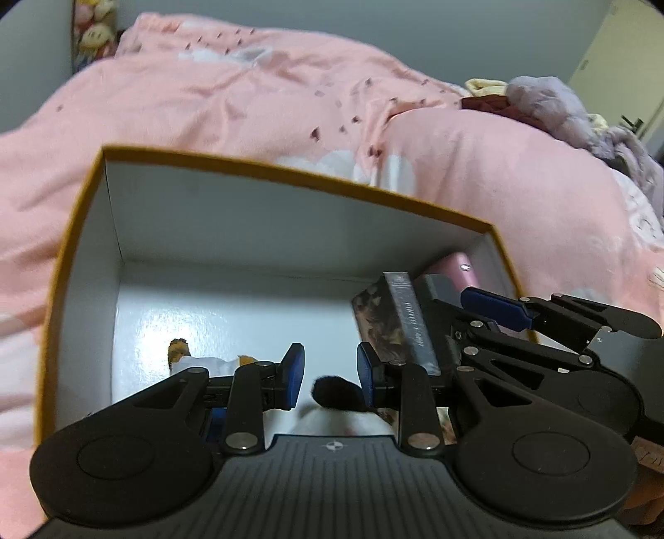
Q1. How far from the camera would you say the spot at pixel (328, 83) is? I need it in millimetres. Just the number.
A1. 419

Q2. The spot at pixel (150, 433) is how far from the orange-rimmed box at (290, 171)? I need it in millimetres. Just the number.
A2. 140

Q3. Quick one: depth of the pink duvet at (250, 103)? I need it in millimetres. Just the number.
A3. 255

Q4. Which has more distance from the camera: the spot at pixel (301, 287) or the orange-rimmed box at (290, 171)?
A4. spot at pixel (301, 287)

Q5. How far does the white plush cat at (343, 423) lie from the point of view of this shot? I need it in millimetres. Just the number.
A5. 163

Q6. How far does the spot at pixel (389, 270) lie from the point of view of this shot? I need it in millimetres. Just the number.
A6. 280

